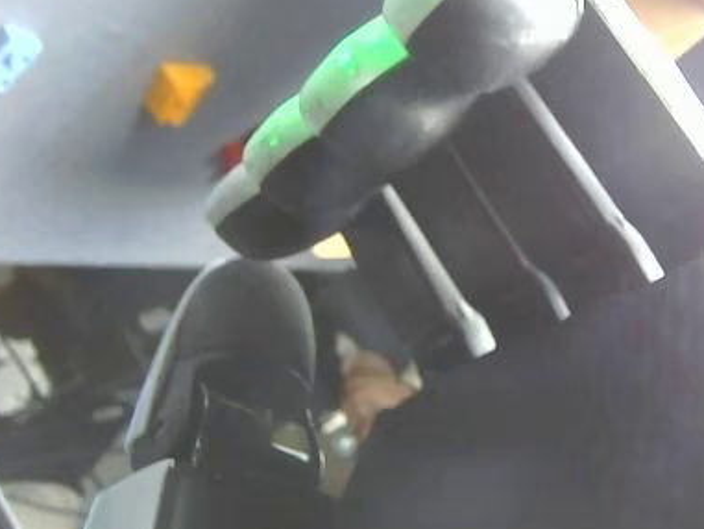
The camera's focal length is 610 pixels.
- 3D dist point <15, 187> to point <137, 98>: 9 cm.
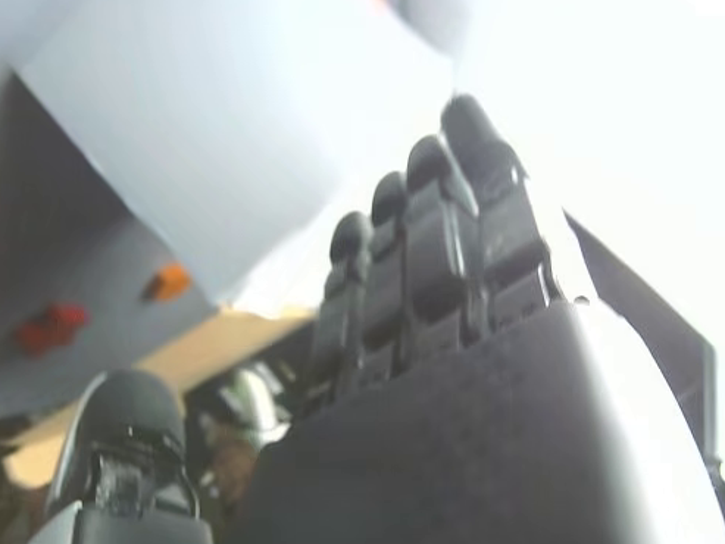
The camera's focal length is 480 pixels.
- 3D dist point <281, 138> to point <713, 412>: 51 cm.
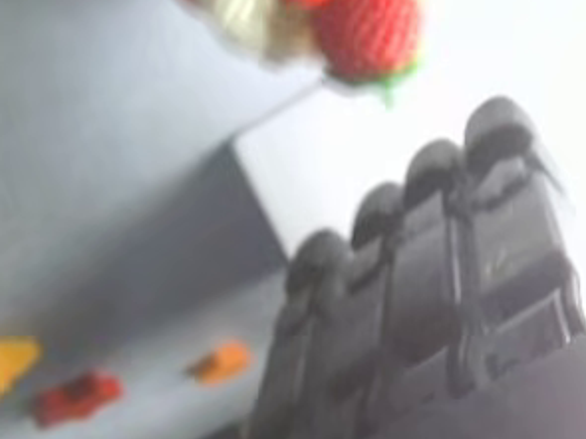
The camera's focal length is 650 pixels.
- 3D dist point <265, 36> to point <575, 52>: 15 cm.
